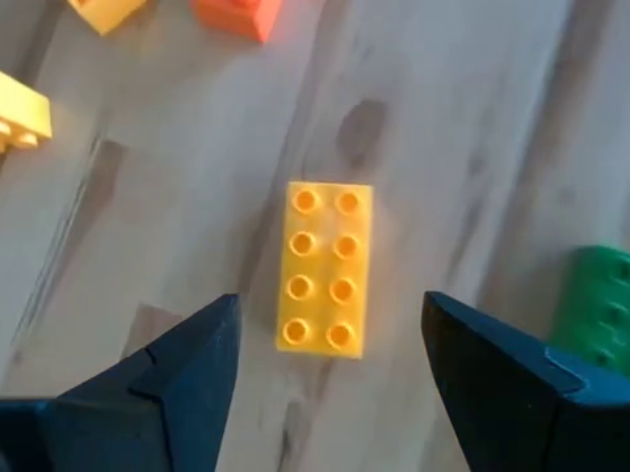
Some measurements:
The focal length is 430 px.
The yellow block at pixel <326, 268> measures 3.2cm across.
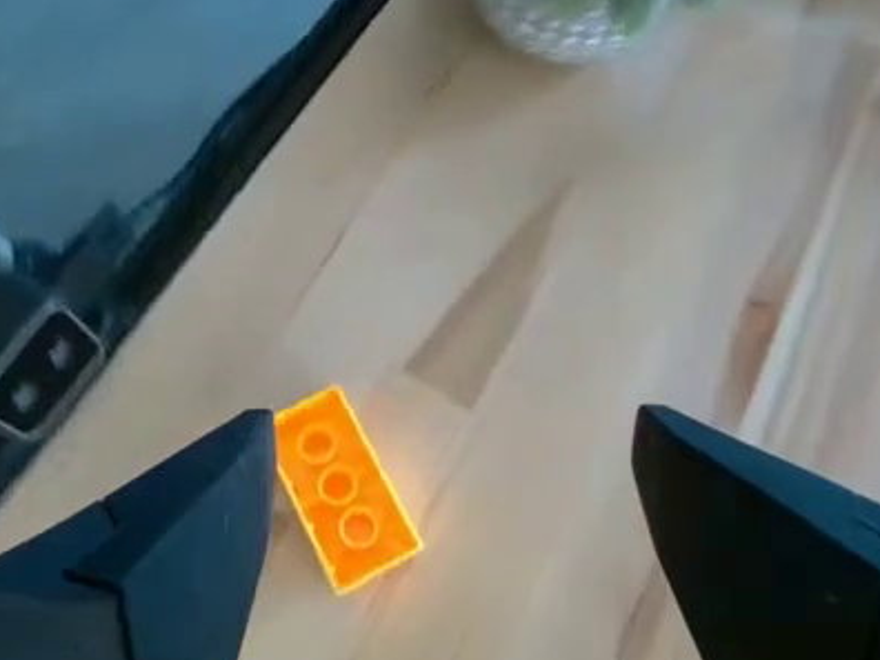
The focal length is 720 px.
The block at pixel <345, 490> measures 3.3cm across.
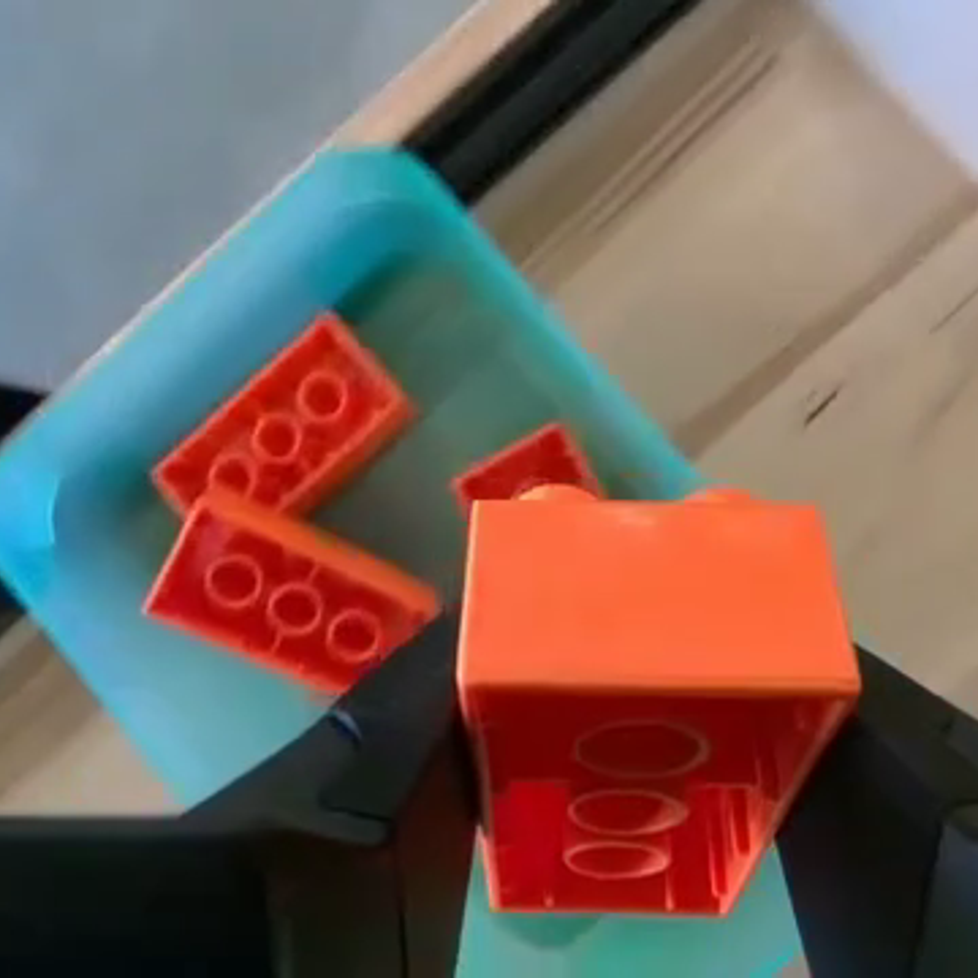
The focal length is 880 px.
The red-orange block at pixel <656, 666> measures 3.2cm across.
